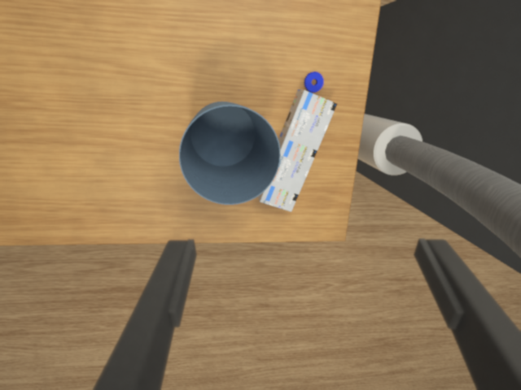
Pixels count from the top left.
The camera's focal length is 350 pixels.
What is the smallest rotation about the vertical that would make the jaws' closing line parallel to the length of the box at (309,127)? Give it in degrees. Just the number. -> 68
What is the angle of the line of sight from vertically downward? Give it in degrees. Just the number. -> 21
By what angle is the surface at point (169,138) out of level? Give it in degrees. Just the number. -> 0
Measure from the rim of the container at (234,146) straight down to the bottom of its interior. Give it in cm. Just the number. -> 16.3
